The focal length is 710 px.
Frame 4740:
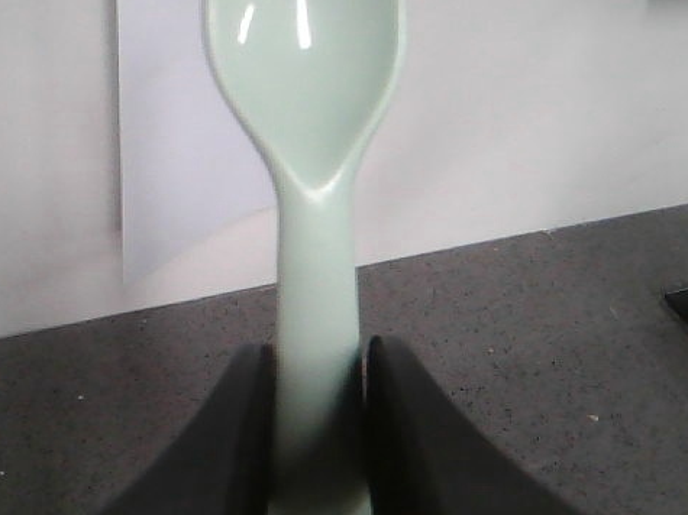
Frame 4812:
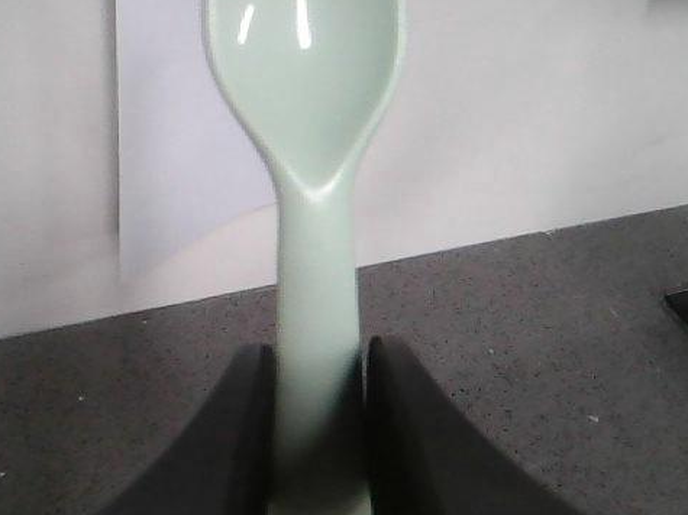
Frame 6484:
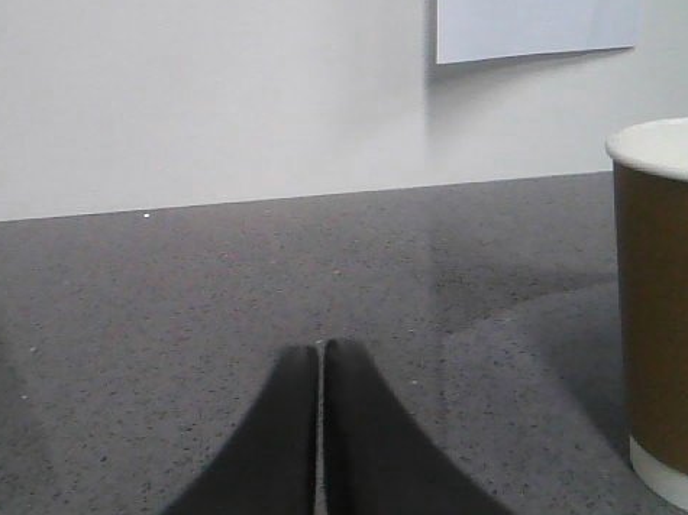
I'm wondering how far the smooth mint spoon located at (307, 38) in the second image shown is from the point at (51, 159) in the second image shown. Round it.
About 37 cm.

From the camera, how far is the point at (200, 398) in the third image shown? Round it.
I'd estimate 35 cm.

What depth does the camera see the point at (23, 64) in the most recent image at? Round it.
I'd estimate 60 cm.

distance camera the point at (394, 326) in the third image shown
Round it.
41 cm.

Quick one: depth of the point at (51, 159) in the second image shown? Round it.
Depth: 44 cm.

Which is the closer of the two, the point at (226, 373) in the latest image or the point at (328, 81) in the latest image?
Pretty sure it's the point at (226, 373) in the latest image.

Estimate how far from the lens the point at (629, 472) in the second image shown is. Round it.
Its depth is about 56 cm.

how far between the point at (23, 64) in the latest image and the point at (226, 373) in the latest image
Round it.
About 38 cm apart.

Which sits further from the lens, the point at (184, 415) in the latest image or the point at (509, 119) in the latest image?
The point at (509, 119) in the latest image lies farther out.

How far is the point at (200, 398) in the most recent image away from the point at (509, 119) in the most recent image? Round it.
About 42 cm.

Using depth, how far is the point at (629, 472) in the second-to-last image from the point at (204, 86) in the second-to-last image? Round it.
Straight line: 42 cm.

